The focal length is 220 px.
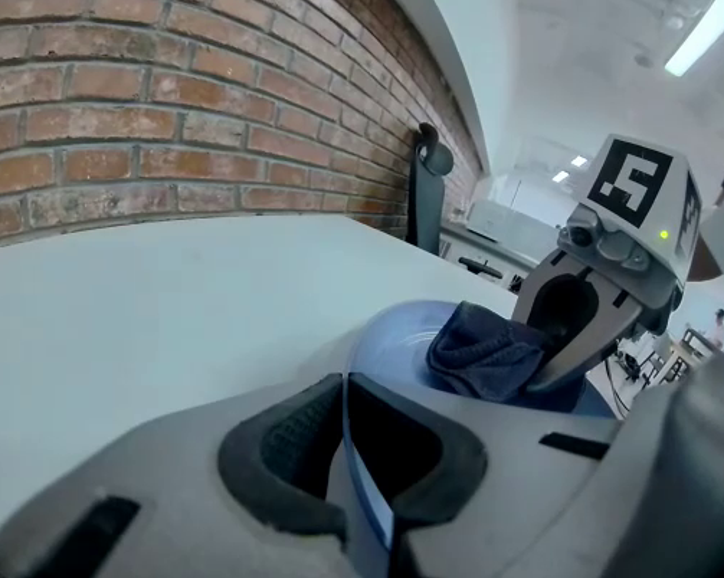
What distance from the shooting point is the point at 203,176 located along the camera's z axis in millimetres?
292

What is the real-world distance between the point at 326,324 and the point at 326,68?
0.548 m

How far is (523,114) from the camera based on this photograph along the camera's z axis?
1.681 m

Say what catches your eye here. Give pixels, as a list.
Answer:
- brick wall (97, 88)

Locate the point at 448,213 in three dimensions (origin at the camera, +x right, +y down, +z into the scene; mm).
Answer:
(757, -643, 1765)

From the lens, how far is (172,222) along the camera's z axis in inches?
11.02

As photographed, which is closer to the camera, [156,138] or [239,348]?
[239,348]

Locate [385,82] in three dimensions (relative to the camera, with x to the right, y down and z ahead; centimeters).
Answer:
(8.4, -62.8, 50.0)

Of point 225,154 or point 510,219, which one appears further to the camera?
point 510,219

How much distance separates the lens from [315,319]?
213mm

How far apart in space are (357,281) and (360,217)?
0.515 meters

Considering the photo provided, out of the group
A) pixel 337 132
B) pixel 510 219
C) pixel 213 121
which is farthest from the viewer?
pixel 510 219

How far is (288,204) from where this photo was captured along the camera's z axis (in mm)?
478

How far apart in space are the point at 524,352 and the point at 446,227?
1.204 metres

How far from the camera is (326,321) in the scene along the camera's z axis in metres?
0.216

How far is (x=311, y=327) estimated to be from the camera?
20.2cm

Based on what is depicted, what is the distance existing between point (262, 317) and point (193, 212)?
290mm

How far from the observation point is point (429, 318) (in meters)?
0.206
